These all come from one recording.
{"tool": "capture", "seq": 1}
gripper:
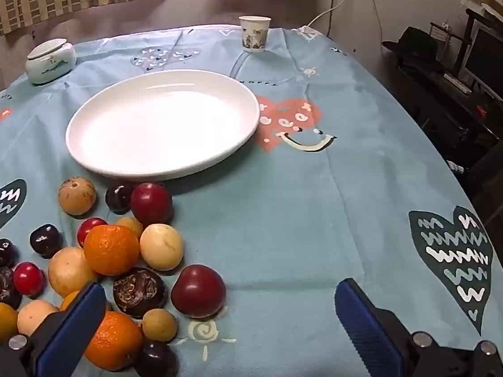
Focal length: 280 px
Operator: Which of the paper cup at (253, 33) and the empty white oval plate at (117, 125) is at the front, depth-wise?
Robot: the empty white oval plate
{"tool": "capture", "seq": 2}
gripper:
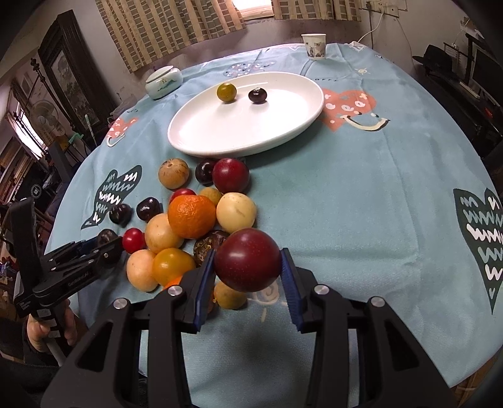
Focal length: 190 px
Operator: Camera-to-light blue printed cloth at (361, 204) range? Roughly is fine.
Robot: 169 millimeters
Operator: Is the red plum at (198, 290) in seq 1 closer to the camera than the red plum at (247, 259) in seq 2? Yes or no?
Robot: no
